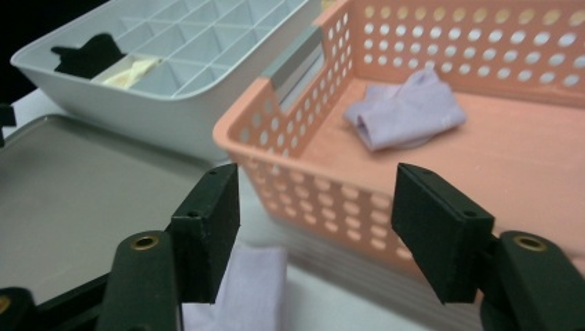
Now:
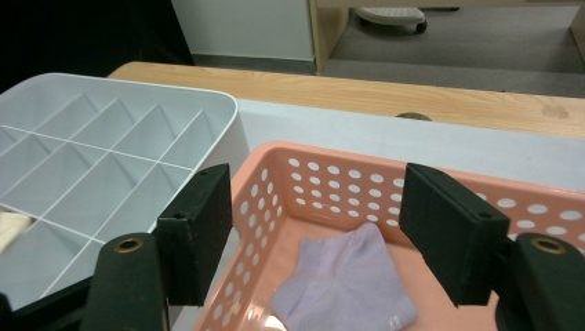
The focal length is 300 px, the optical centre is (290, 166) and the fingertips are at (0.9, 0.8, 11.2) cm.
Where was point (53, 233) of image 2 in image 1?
[170, 70]
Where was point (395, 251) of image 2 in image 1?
[462, 98]
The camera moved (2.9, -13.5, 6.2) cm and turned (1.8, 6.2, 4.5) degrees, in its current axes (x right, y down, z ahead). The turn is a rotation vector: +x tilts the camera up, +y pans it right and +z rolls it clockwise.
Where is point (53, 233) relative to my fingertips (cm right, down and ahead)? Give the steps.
Same point in image 1: (170, 70)
Lens distortion: small
With the camera's turn undone = (170, 70) rotated by (-1.8, -6.2, -4.5) degrees = (125, 87)
Shift in y = 87 - 233 = -146 px
Pixels from centre = 87 - 166 = -79 px
Depth = (focal length * move down - pixels from centre * move ahead) / shift = (300 * (-13.5) - (-79) * 6.2) / (-146) = (-4050 - (-489.8)) / (-146) = -3560.2 / (-146) = 24.4 cm
Right of the camera: about -19.6 cm
Down from the camera: about 5.5 cm
From the fingertips = (right, down, depth) - fingertips = (-19.6, 5.5, 24.4) - (0.9, 0.8, 11.2) = (-20.5, 4.7, 13.2) cm
Between the fingers? no
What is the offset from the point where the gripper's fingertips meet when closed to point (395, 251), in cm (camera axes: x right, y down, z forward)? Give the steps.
Same point in image 1: (462, 98)
Lens distortion: small
With the camera's turn undone = (462, 98) rotated by (-1.8, -6.2, -4.5) degrees = (415, 100)
Shift in y = 100 - 251 = -151 px
Pixels from centre = 100 - 166 = -66 px
Depth = (focal length * move down - pixels from centre * move ahead) / shift = (300 * (-13.5) - (-66) * 6.2) / (-151) = (-4050 - (-409.2)) / (-151) = -3640.8 / (-151) = 24.1 cm
Right of the camera = (x - centre x) * depth / focal length = (395 - 290) * 24.1 / 300 = 8.4 cm
Down from the camera = (y - centre y) * depth / focal length = (251 - 166) * 24.1 / 300 = 6.8 cm
From the fingertips = (right, down, depth) - fingertips = (8.4, 6.8, 24.1) - (0.9, 0.8, 11.2) = (7.5, 6.0, 12.9) cm
Between the fingers? no
